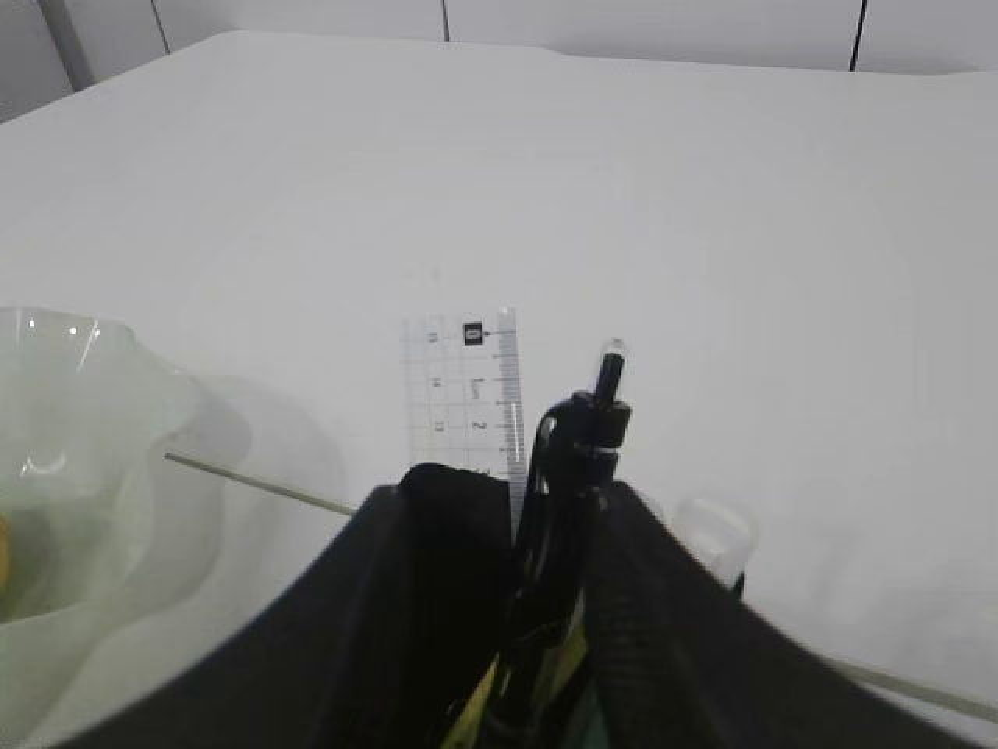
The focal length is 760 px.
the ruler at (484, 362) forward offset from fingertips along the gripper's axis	5 cm.
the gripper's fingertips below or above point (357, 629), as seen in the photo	Above.
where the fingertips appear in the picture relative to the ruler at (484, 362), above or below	Below.
